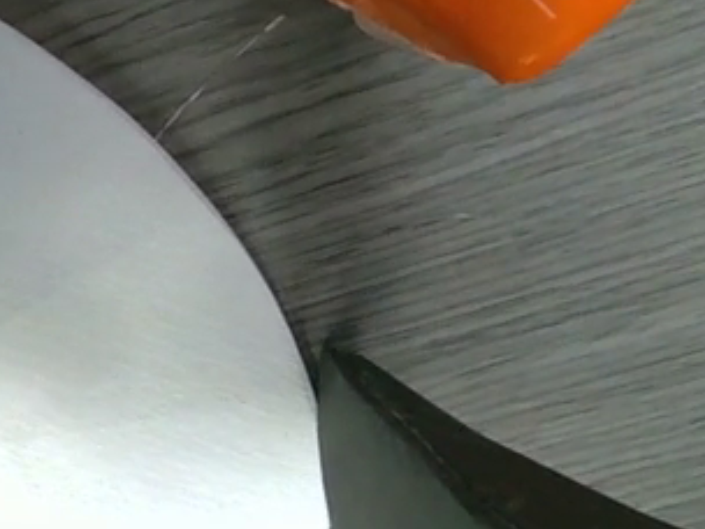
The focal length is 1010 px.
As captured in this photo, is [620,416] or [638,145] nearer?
[638,145]

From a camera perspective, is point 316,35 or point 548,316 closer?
point 316,35

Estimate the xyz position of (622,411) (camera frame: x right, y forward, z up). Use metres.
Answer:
(0.040, 0.166, -0.022)

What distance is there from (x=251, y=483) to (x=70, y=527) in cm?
3.2

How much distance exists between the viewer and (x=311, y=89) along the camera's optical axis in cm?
13.0

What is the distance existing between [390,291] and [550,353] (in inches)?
1.05

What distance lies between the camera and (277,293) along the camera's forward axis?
14.6 centimetres

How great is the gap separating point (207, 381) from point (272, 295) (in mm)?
18

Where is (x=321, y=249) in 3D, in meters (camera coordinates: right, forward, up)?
(-0.005, 0.143, 0.002)

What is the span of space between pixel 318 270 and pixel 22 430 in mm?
54

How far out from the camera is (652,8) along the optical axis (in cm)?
13.1

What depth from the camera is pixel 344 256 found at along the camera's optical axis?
144mm

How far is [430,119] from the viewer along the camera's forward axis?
0.440ft

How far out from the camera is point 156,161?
13.2 cm

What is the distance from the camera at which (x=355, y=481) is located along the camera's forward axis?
13.4 cm

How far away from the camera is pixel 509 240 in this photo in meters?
0.15

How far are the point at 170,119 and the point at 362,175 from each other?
27mm

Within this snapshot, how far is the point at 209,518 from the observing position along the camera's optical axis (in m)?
0.17

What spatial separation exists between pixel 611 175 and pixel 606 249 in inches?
0.46

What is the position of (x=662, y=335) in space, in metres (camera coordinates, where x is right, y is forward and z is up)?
(0.043, 0.158, -0.010)
